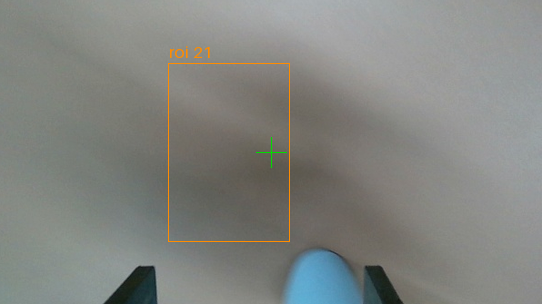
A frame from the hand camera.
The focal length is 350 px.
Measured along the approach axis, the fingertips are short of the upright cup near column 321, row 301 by 0.100m.
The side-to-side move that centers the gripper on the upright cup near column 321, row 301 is 0.040m to the right.
